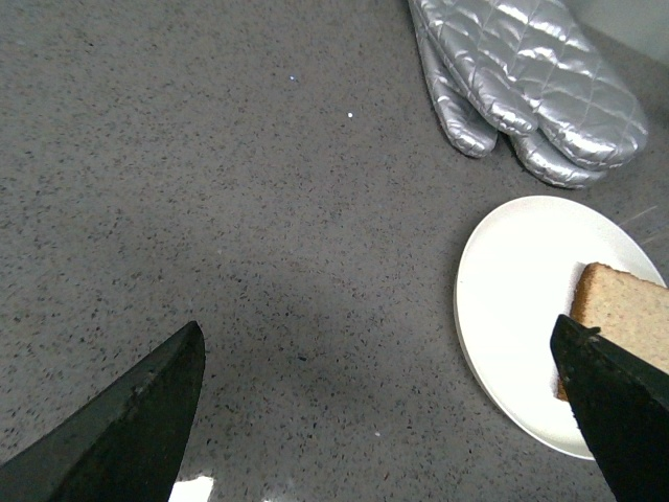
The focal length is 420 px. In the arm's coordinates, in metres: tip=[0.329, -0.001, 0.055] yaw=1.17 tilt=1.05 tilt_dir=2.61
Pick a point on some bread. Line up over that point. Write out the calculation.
Bread: pixel (617, 302)
Going straight down, the gripper lands at: (282, 423)
Gap right in the picture ≈ 0.241 m
Gap up in the picture ≈ 0.092 m
Picture right, in the arm's axes = (cos(yaw), sin(yaw)) = (cos(1.17), sin(1.17)) = (0.390, 0.921)
Picture up, in the arm's axes = (-sin(yaw), cos(yaw)) = (-0.921, 0.390)
Move = gap right × picture right + gap up × picture up = 0.241 × (0.390, 0.921) + 0.092 × (-0.921, 0.390) = (0.009, 0.258) m
Goal = tip + move = (0.329, -0.001) + (0.009, 0.258) = (0.338, 0.257) m
Length of the move = √(0.009² + 0.258²) = 0.258 m
Lined up before the move (within 0.02 m)? 0.258 ≥ 0.02, so no
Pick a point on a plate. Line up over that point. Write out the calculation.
Plate: pixel (526, 255)
Going straight down, the gripper lands at: (282, 423)
Gap right in the picture ≈ 0.179 m
Gap up in the picture ≈ 0.129 m
Picture right, in the arm's axes = (cos(yaw), sin(yaw)) = (cos(1.17), sin(1.17)) = (0.390, 0.921)
Picture up, in the arm's axes = (-sin(yaw), cos(yaw)) = (-0.921, 0.390)
Move = gap right × picture right + gap up × picture up = 0.179 × (0.390, 0.921) + 0.129 × (-0.921, 0.390) = (-0.049, 0.215) m
Goal = tip + move = (0.329, -0.001) + (-0.049, 0.215) = (0.280, 0.214) m
Length of the move = √((-0.049)² + 0.215²) = 0.221 m
Lined up before the move (within 0.02 m)? 0.221 ≥ 0.02, so no
